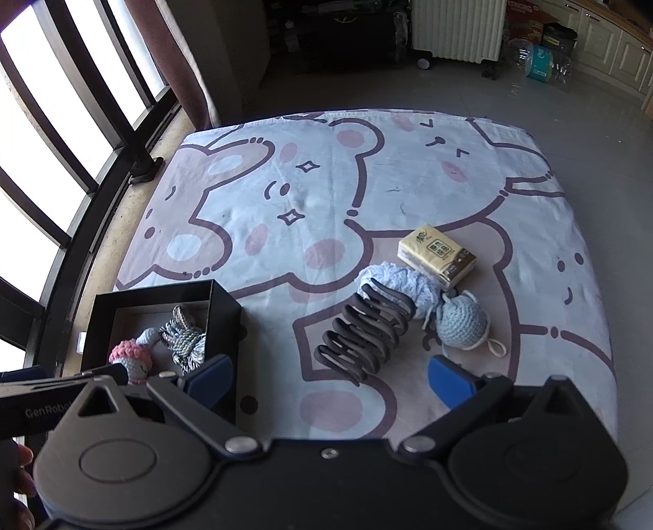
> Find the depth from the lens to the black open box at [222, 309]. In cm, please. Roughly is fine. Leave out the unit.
29
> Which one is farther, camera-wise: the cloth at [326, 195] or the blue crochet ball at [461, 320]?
cloth
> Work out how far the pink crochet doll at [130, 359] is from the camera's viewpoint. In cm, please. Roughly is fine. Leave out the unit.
28
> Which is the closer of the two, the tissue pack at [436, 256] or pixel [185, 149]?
tissue pack at [436, 256]
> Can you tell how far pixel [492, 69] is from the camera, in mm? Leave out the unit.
822
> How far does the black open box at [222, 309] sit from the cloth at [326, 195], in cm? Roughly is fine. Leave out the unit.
21
